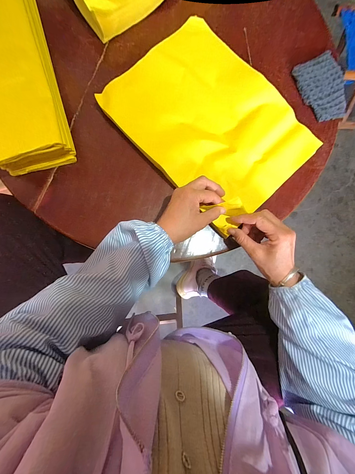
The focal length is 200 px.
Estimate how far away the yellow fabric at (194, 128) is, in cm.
37.9
